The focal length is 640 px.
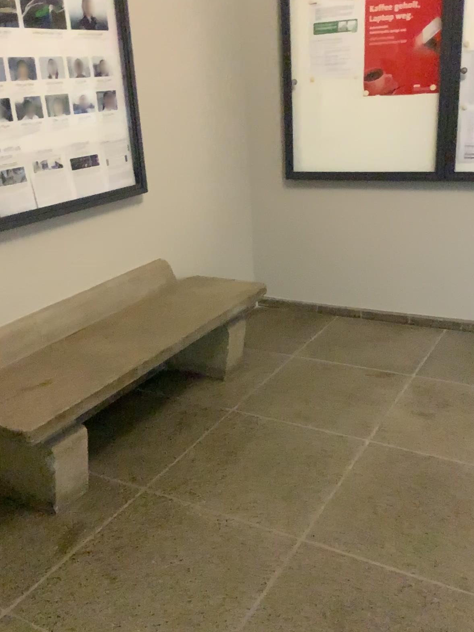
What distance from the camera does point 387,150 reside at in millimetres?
3687

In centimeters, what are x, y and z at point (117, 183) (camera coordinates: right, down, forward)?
(-58, -64, 313)

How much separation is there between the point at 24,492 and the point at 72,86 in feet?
5.60

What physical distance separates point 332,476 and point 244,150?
238 centimetres

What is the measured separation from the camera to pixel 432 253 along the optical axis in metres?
3.76

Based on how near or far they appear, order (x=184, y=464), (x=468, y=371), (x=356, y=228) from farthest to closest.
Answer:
1. (x=356, y=228)
2. (x=468, y=371)
3. (x=184, y=464)

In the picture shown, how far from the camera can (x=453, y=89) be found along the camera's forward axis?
3.35 m

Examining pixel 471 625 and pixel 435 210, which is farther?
pixel 435 210

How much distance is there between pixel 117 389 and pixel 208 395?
2.69 feet

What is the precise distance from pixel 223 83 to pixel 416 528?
277 cm

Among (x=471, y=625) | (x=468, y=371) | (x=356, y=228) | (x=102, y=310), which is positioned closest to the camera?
(x=471, y=625)

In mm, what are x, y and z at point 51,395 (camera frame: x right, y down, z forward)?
(-675, 288, 2325)

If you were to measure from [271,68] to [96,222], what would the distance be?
1.62 metres

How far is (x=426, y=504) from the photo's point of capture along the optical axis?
90.6 inches

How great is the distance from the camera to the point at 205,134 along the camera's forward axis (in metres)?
3.75

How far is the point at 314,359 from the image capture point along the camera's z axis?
11.6 feet

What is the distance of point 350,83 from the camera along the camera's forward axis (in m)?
3.67

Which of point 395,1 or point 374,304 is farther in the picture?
point 374,304

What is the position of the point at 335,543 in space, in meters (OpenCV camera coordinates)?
(0.33, 0.76, 2.14)

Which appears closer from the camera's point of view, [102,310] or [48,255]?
[48,255]

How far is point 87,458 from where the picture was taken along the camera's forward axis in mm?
2728

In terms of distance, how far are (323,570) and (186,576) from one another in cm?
44

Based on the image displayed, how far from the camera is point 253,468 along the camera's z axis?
2.61 m
